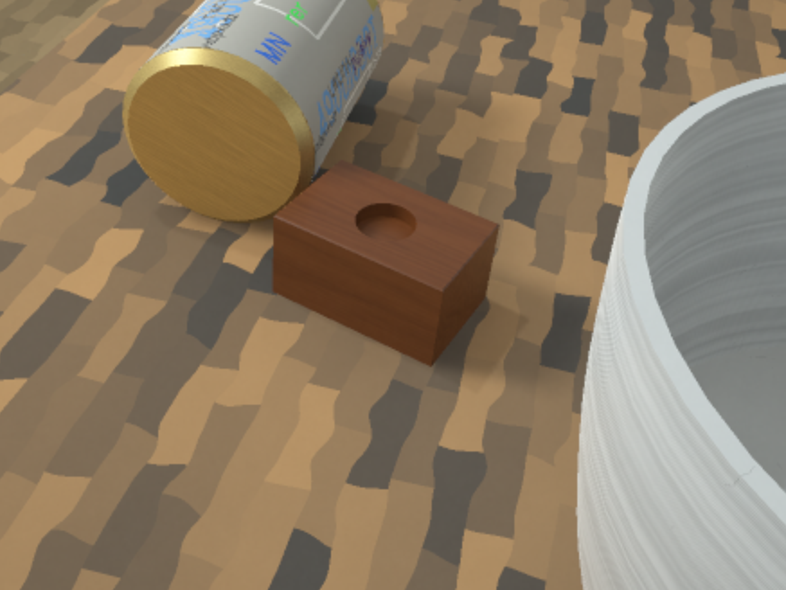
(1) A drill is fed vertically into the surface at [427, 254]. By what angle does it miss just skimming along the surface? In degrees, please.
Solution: 90
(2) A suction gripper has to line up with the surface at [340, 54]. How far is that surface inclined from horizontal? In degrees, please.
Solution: 61
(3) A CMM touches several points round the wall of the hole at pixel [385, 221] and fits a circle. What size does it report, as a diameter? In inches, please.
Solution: 0.8
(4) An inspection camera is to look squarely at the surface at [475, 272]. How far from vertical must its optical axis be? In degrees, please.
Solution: 90
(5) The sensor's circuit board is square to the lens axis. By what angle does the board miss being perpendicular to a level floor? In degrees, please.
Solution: 42
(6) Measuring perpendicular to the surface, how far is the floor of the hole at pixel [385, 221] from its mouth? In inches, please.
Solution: 0.2
